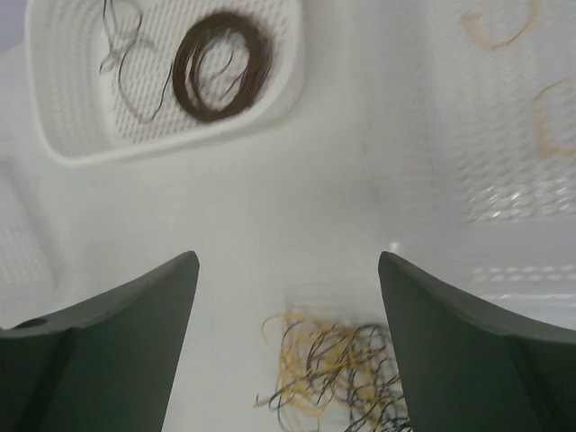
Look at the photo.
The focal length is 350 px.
- From this vantage point, how far off is pixel x=26, y=112, in cm? Digits only.
= 57.3
- Nearer to camera: pixel x=279, y=189, or pixel x=542, y=36?
= pixel x=542, y=36
- farther from camera: pixel x=175, y=45 or pixel x=419, y=56?
= pixel x=175, y=45
- Range to pixel x=542, y=156, in cm? Digits only.
= 29.4
- Give the depth of pixel x=494, y=322 relative to the camera. (Unit: cm) Digits only.
= 7.3
- Calculate the distance from pixel x=542, y=36 to pixel x=419, y=56. (Unit: cm) Digits only.
= 9.6
- Find the distance between pixel x=175, y=45 and pixel x=279, y=189. (Unit: cm) Digits only.
= 23.2
